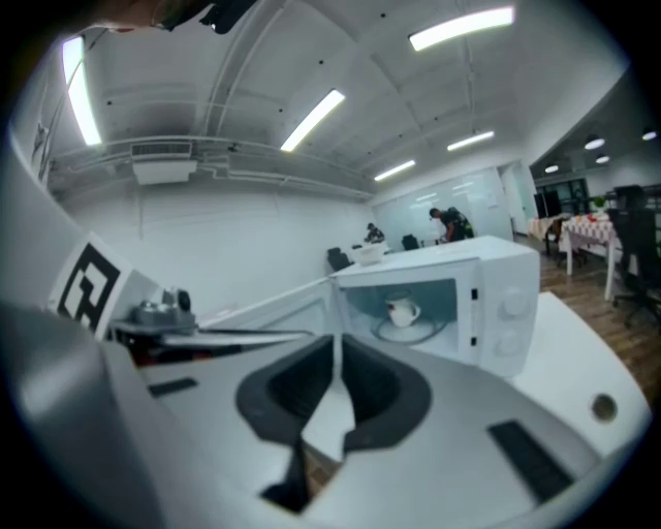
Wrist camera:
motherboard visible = 0.
